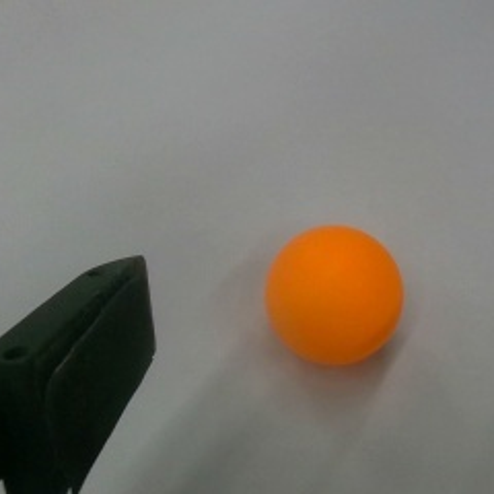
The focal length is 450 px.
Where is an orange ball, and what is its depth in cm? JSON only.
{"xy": [332, 287], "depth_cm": 11.4}
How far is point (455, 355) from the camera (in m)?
0.144
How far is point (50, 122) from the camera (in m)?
0.190
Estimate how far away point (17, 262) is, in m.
0.148
